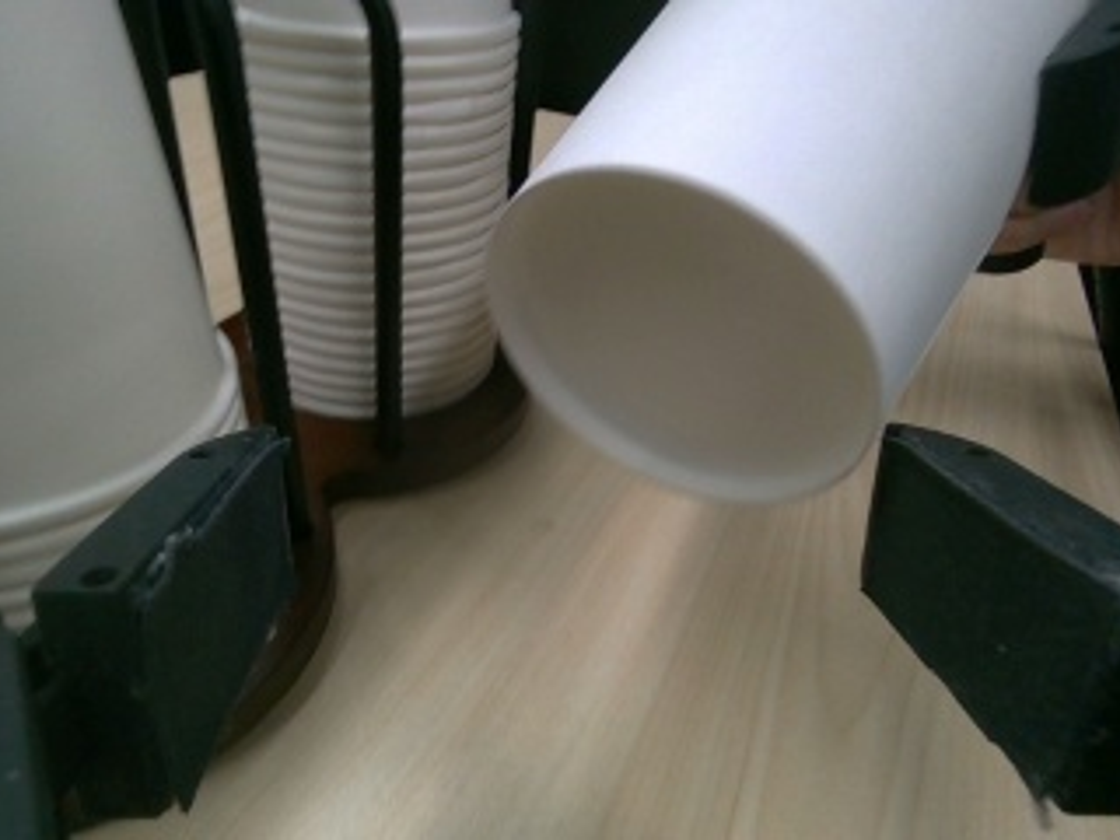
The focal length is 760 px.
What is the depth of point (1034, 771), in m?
0.069
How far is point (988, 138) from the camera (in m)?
0.094
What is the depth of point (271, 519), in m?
0.094
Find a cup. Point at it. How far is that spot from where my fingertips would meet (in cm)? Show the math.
Where the fingertips would meet: at (574, 464), depth ≈ 11.2 cm
Cup: at (743, 236), depth ≈ 8.0 cm
Forward = object depth - fingertip depth = 8.0 - 11.2 = -3.2 cm
Right of the fingertips ≈ 1.5 cm
Down from the fingertips ≈ -2.6 cm
Distance = √(forward² + right² + down²) = √((-3.2)² + 1.5² + (-2.6)²) = 4.4 cm
